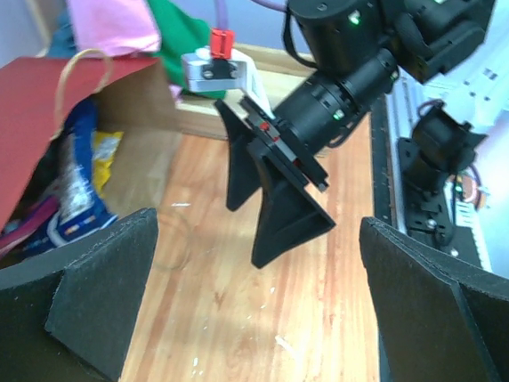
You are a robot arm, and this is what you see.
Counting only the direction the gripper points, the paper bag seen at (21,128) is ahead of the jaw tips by 18.0 centimeters.
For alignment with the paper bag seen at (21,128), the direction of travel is left.
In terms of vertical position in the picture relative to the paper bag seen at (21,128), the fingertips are further down.
